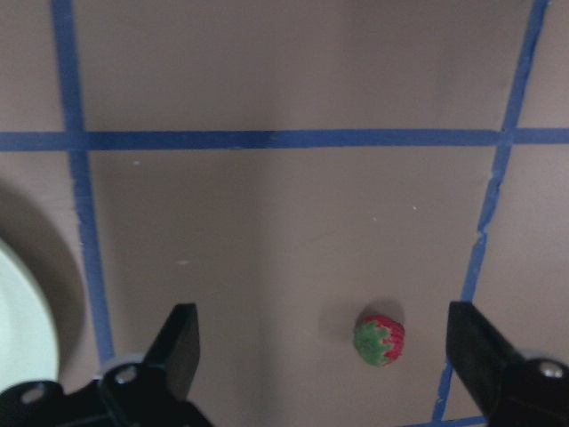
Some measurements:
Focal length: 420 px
Input: Camera-to-point x=270, y=66 range?
[1] 20.9 cm
[2] 42.2 cm
Output: [1] 20.9 cm
Input: distance from camera to point x=134, y=411?
[1] 8.4 cm
[2] 4.8 cm
Output: [1] 8.4 cm
Input: What's the depth to point x=476, y=242?
[1] 27.0 cm
[2] 52.2 cm
Output: [1] 27.0 cm
Input: Checking: how far is point x=3, y=91 from my camera right now?
[1] 3.1 cm
[2] 10.6 cm
[3] 5.7 cm
[4] 19.5 cm
Output: [4] 19.5 cm
